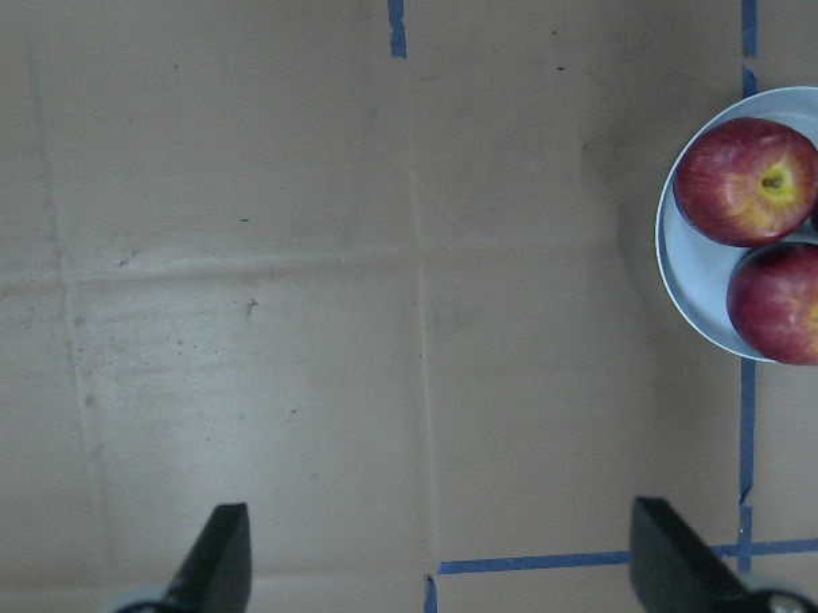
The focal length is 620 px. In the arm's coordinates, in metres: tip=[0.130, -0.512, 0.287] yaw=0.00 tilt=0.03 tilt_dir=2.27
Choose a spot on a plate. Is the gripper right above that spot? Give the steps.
Plate: pixel (697, 266)
Spot straight below the gripper: (416, 343)
Error right in the picture ≈ 0.195 m
Error up in the picture ≈ 0.052 m
Picture right, in the arm's axes = (cos(yaw), sin(yaw)) = (cos(0.00), sin(0.00)) = (1.000, 0.000)
Picture up, in the arm's axes = (-sin(yaw), cos(yaw)) = (0.000, 1.000)
Move = error right × picture right + error up × picture up = 0.195 × (1.000, 0.000) + 0.052 × (0.000, 1.000) = (0.195, 0.052) m
New position = tip + move = (0.130, -0.512) + (0.195, 0.052) = (0.325, -0.460) m
Length of the move = √(0.195² + 0.052²) = 0.202 m
Lined up (within 0.02 m)? 0.202 ≥ 0.02, so no
